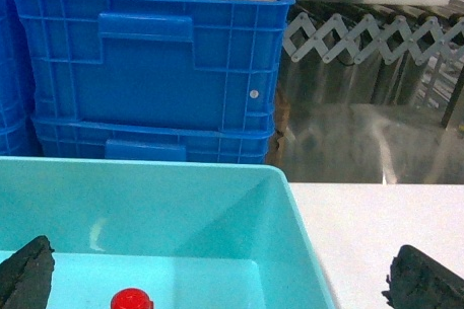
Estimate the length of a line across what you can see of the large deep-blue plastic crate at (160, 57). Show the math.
Actual size ≈ 29.6 cm
Edge pixels: (34, 65), (280, 50)
Size in pixels = √((280 − 34)² + (65 − 50)²) = 246 px
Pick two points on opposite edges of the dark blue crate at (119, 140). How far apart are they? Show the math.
Actual size ≈ 30.1 cm
Edge pixels: (38, 137), (267, 146)
Size in pixels = √((267 − 38)² + (146 − 137)²) = 229 px
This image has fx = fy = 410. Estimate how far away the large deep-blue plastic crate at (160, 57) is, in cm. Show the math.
Distance from the camera = focal length × actual size ÷ size in pixels = 410 × 29.6 ÷ 246 = 49.3 cm
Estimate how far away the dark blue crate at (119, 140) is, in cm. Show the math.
Distance from the camera = focal length × actual size ÷ size in pixels = 410 × 30.1 ÷ 229 = 53.9 cm
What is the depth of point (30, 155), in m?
0.554
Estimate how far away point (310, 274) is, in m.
0.251
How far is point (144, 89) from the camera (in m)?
0.499
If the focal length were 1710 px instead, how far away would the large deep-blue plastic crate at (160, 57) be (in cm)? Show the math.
Distance from the camera = focal length × actual size ÷ size in pixels = 1710 × 29.6 ÷ 246 = 205.8 cm
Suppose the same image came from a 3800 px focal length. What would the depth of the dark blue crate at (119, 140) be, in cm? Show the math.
Distance from the camera = focal length × actual size ÷ size in pixels = 3800 × 30.1 ÷ 229 = 499.5 cm
